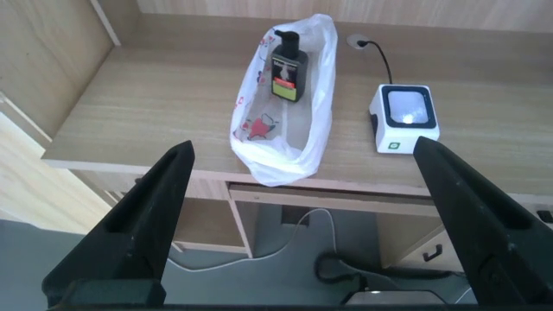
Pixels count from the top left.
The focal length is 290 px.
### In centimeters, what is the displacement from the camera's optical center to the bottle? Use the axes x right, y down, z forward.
3.0, -18.1, 50.1

